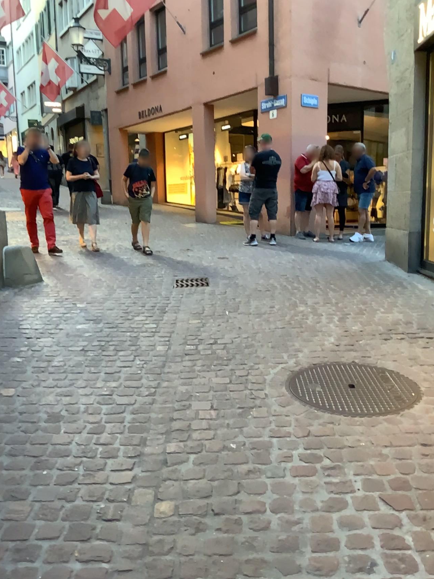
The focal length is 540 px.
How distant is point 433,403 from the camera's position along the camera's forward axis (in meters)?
2.70

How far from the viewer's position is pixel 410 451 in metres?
2.26

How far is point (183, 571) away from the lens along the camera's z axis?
1.68 meters

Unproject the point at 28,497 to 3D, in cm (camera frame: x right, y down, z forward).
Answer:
(-71, 78, 207)

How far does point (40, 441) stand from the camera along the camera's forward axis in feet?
8.12

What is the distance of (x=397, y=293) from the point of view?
4847 mm

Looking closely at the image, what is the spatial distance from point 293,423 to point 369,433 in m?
0.35

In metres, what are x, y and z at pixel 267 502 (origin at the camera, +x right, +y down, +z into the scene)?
(0.18, 0.77, 1.98)

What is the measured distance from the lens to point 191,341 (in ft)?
12.4

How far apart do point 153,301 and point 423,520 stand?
3304mm

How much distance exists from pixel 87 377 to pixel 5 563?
148 cm

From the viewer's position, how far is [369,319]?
13.6 feet

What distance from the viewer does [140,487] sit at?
212 cm

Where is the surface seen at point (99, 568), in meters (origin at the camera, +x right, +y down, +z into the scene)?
(-0.36, 0.87, 1.71)

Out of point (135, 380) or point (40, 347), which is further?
point (40, 347)

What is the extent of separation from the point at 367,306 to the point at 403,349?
3.41ft

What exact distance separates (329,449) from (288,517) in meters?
0.50

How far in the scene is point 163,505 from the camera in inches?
78.8

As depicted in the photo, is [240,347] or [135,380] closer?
[135,380]

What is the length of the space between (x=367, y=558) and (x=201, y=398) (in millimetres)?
1349
